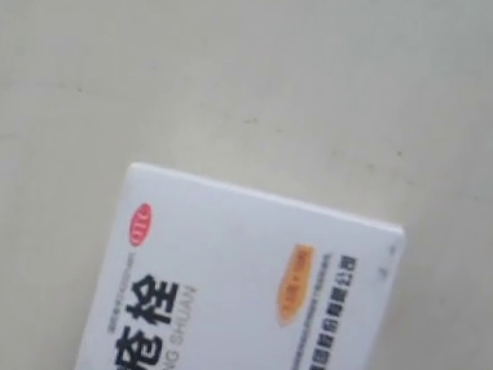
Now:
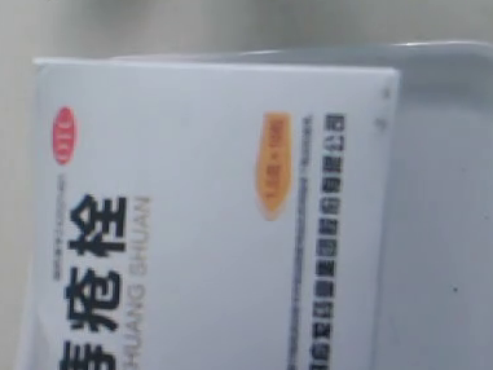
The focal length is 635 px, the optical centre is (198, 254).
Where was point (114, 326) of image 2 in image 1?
moved
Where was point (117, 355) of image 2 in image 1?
moved
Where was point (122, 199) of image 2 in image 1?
moved
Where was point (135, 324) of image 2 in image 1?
moved
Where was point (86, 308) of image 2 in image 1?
moved
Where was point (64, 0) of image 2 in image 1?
out of view
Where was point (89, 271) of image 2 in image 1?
moved
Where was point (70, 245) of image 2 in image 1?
moved
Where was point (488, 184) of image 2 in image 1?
out of view
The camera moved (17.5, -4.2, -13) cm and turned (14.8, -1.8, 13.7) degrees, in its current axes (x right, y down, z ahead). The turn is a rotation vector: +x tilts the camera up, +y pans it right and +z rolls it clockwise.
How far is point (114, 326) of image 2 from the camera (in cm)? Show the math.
In image 1: it moved, so can't triangulate
Estimated depth ≈ 9.1 cm
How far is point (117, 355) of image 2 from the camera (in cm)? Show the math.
In image 1: it moved, so can't triangulate
Estimated depth ≈ 9.1 cm
